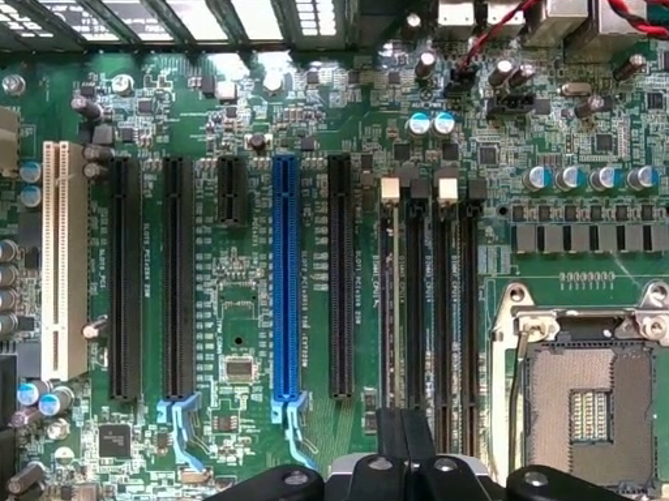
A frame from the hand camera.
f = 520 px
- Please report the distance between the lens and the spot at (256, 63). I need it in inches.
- 7.8 inches
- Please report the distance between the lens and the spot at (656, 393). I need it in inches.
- 7.6 inches
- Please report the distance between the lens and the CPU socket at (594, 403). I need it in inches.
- 7.6 inches
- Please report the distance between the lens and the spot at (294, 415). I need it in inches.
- 7.3 inches
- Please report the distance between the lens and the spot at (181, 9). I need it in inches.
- 6.7 inches
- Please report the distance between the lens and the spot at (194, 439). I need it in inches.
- 7.9 inches
